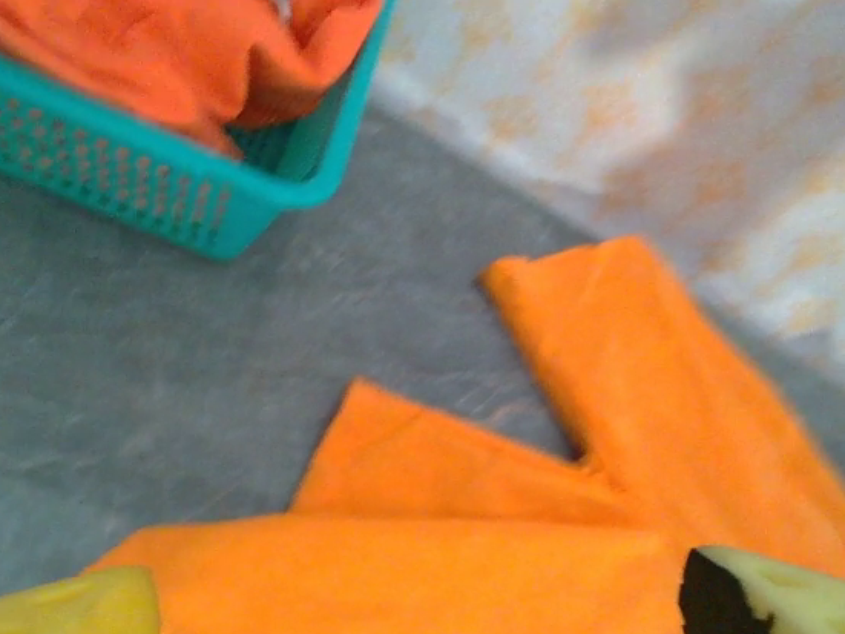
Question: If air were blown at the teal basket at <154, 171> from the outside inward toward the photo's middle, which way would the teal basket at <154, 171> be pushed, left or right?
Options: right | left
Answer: right

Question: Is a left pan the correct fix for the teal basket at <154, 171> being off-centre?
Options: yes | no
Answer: yes

